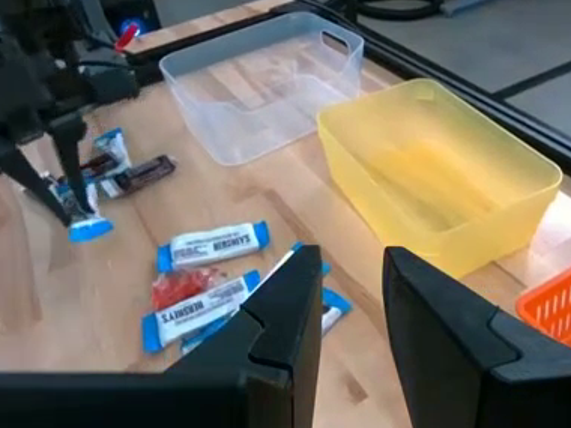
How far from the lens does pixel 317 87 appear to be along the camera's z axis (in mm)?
505

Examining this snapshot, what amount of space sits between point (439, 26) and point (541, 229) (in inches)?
98.34

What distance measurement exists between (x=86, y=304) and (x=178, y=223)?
0.334 feet

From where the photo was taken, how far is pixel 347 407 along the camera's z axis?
1.003 ft

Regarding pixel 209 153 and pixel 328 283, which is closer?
pixel 328 283

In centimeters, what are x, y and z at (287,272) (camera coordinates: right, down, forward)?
(0.1, 1.1, 9.1)

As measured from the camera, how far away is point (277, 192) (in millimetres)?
466

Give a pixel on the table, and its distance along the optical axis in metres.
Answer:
[65,299], 0.405 metres

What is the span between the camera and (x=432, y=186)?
17.30 inches

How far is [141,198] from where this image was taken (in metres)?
0.486

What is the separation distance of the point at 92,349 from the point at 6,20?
253 millimetres

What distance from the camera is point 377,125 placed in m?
0.467

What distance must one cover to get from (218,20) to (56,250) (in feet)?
1.653

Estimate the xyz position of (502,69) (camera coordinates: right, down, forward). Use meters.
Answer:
(0.998, -0.662, 2.152)

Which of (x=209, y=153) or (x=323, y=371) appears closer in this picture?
(x=323, y=371)

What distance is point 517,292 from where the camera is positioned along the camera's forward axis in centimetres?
34.7

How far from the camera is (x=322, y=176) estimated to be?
47.3 cm

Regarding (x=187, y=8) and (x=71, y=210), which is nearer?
(x=71, y=210)
